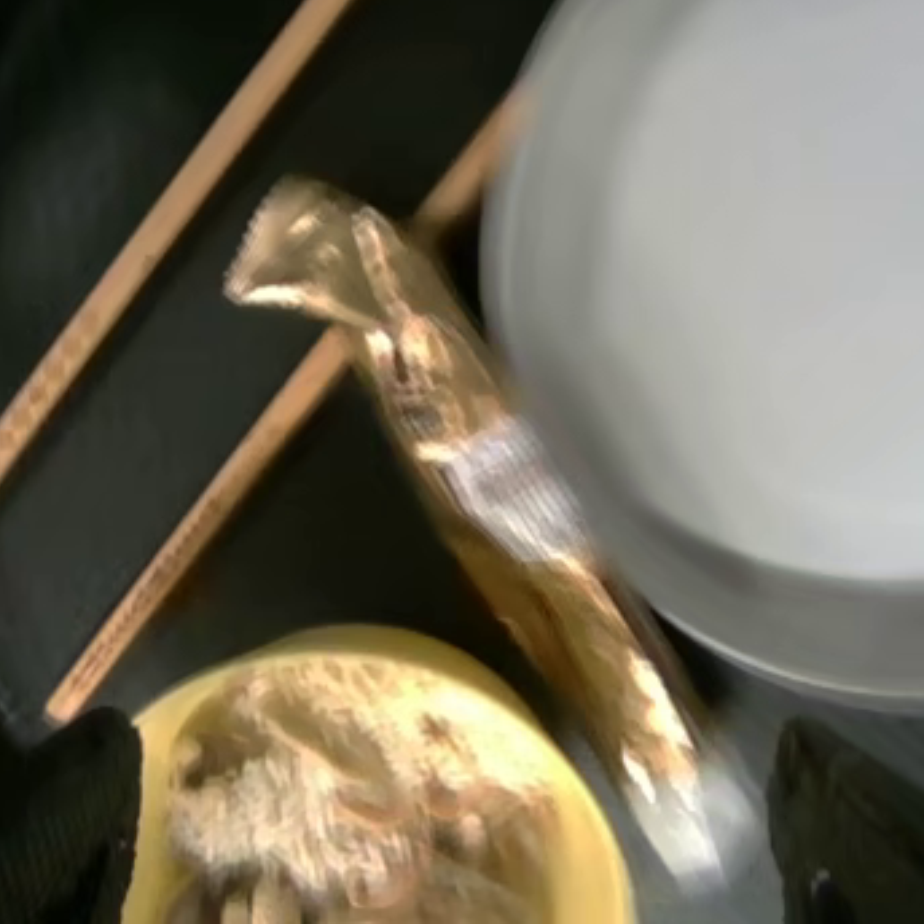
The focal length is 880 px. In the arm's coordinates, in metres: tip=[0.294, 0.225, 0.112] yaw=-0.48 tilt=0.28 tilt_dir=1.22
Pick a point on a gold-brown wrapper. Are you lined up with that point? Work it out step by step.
Gold-brown wrapper: at (457, 468)
Spot straight below the gripper: (466, 533)
Gap right in the picture: about -0.001 m
Gap up in the picture: about 0.015 m
Picture right, in the arm's axes = (cos(yaw), sin(yaw)) = (cos(-0.48), sin(-0.48)) = (0.887, -0.462)
Picture up, in the arm's axes = (-sin(yaw), cos(yaw)) = (0.462, 0.887)
Move = gap right * picture right + gap up * picture up = -0.001 * (0.887, -0.462) + 0.015 * (0.462, 0.887) = (0.006, 0.014) m
New position = tip + move = (0.294, 0.225) + (0.006, 0.014) = (0.300, 0.239) m
Length of the move = sqrt(0.006^2 + 0.014^2) = 0.015 m
Lined up (within 0.02 m)? 0.015 < 0.02, so yes
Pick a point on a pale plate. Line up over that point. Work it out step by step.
Pale plate: at (917, 307)
Spot straight below the gripper: (466, 533)
Gap right in the picture: about 0.101 m
Gap up in the picture: about 0.049 m
Picture right, in the arm's axes = (cos(yaw), sin(yaw)) = (cos(-0.48), sin(-0.48)) = (0.887, -0.462)
Picture up, in the arm's axes = (-sin(yaw), cos(yaw)) = (0.462, 0.887)
Move = gap right * picture right + gap up * picture up = 0.101 * (0.887, -0.462) + 0.049 * (0.462, 0.887) = (0.112, -0.003) m
New position = tip + move = (0.294, 0.225) + (0.112, -0.003) = (0.406, 0.222) m
Length of the move = sqrt(0.112^2 + (-0.003)^2) = 0.112 m
Already lined up (within 0.02 m)? 0.112 >= 0.02, so no
